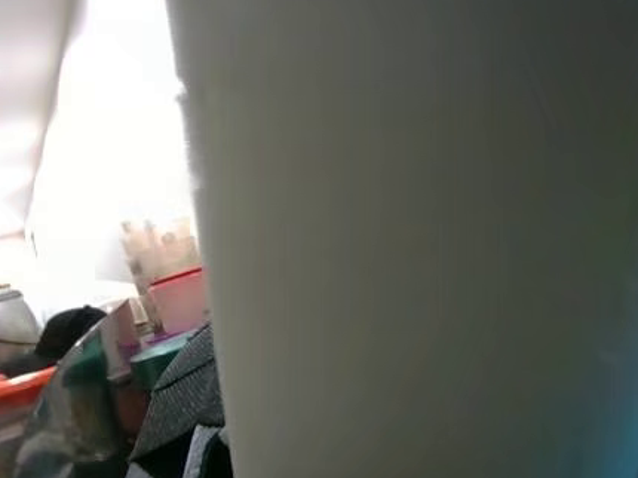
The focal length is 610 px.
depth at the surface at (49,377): 1043 mm.
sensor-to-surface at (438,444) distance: 54 mm.
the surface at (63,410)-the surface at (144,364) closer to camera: The surface at (144,364).
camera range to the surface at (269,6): 42 mm.
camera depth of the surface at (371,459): 56 mm.
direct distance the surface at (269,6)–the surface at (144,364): 924 mm.
